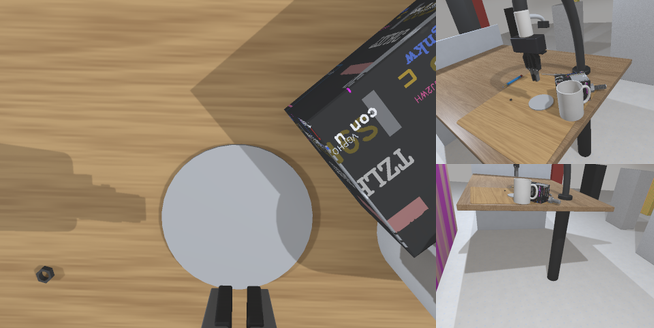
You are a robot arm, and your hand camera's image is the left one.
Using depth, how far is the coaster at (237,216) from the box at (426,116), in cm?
They're about 14 cm apart.
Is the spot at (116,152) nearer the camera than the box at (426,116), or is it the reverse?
Going with the box at (426,116).
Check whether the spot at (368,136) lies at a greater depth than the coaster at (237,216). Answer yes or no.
No.
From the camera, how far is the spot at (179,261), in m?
0.28 m, roughly.
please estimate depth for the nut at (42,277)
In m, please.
It's 0.29 m away.
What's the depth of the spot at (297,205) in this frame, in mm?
I'd estimate 269 mm.
